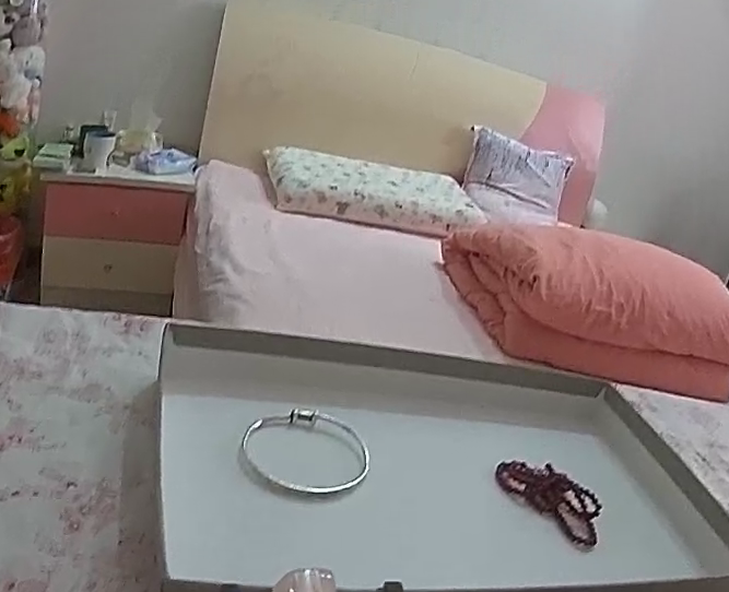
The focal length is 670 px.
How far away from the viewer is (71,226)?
1883mm

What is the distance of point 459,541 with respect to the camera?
0.319 meters

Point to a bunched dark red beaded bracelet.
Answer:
(548, 500)

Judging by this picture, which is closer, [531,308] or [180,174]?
[531,308]

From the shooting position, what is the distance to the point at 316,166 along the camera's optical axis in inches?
81.18

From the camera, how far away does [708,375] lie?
56.80 inches

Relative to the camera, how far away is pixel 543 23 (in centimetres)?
235.8

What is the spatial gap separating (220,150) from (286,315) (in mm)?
1104

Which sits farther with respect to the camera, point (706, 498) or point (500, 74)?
point (500, 74)

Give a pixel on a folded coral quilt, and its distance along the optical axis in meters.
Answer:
[600, 304], 1.330 meters

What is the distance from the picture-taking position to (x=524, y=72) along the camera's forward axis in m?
2.423

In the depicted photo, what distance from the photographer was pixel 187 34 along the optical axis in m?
2.083

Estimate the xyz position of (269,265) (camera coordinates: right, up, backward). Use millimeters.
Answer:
(-207, 68, -1471)

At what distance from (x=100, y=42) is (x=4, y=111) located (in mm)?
398

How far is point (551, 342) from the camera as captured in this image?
1358 mm

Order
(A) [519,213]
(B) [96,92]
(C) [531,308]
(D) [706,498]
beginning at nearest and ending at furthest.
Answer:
(D) [706,498], (C) [531,308], (B) [96,92], (A) [519,213]

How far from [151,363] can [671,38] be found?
9.171ft

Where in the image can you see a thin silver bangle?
[305,451]

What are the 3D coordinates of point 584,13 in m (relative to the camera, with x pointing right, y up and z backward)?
(0.853, 1.137, -2.375)

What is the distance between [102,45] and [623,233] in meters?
2.195
